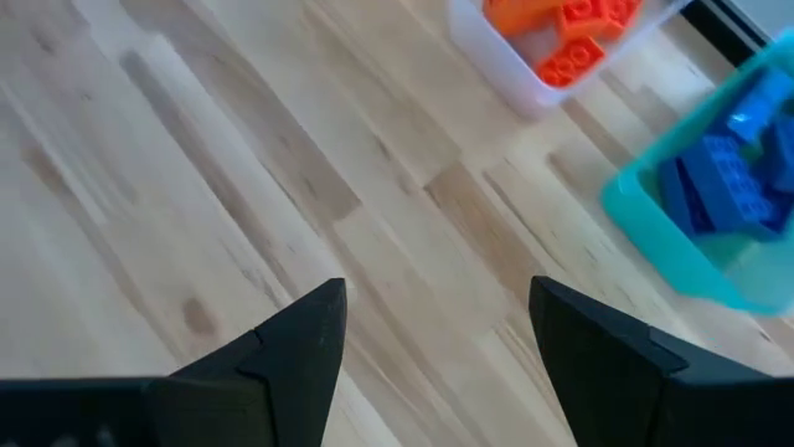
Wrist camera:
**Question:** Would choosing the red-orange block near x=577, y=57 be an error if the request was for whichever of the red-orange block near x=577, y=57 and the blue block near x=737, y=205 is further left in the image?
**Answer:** no

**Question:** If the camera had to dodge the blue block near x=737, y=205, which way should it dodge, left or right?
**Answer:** left

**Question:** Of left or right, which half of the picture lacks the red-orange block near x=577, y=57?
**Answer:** left

